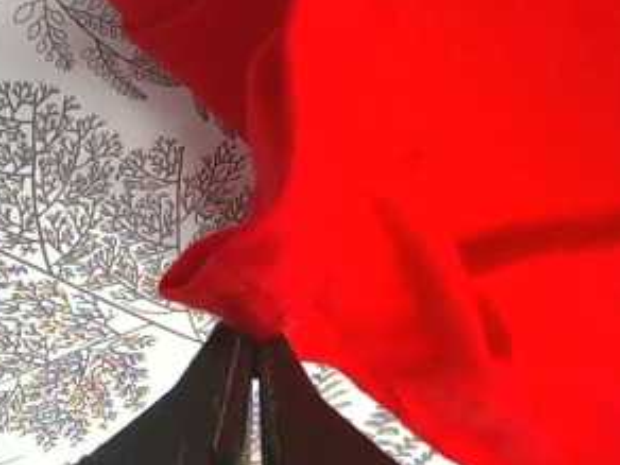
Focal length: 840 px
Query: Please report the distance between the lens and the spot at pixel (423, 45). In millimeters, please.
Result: 205 millimeters
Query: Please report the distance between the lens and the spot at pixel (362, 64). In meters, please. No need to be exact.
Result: 0.20 meters
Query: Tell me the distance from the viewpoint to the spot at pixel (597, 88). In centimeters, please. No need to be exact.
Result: 24 centimeters
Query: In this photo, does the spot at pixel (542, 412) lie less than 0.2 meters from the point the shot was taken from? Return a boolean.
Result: false
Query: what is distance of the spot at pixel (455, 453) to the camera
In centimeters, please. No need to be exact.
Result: 33 centimeters
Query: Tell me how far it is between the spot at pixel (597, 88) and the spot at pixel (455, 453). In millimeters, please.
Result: 159 millimeters
